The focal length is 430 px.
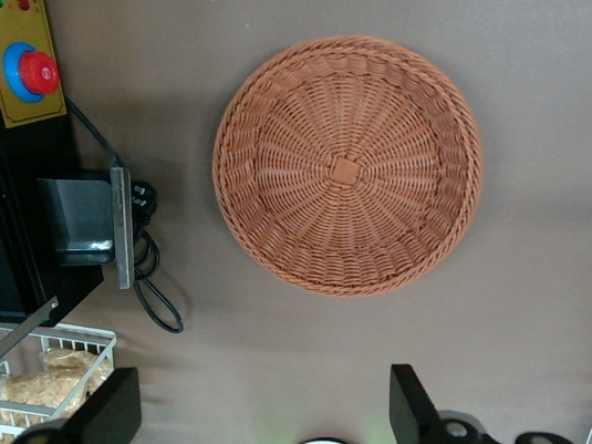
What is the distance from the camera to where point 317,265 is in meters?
0.541

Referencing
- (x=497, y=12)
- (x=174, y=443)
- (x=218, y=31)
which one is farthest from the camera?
(x=174, y=443)

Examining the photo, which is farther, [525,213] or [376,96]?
[525,213]

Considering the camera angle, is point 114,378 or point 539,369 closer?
point 114,378

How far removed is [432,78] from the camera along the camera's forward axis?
0.413 metres

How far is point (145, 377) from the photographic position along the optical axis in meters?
0.696

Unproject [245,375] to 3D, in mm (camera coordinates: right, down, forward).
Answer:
(-78, 239, 668)

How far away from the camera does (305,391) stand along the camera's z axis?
2.179 ft

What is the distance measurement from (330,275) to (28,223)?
34.2 centimetres

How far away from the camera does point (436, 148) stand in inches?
18.89

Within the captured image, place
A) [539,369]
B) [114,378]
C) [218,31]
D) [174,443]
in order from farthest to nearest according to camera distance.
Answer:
[174,443]
[539,369]
[218,31]
[114,378]

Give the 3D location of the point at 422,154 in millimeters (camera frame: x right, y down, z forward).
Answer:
(144, -77, 483)

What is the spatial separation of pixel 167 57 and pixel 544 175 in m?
0.459

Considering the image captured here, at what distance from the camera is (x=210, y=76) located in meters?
0.500

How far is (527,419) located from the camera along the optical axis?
0.630 m

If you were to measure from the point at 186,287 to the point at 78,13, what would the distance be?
0.358m

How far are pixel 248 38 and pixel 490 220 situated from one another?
359mm

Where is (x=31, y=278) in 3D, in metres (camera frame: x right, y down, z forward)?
(-0.292, 0.063, 0.489)

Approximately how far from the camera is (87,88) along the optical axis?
0.525 m

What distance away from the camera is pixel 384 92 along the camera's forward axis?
0.463 meters

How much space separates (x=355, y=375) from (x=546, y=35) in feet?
1.655

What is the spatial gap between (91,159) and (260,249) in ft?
0.813
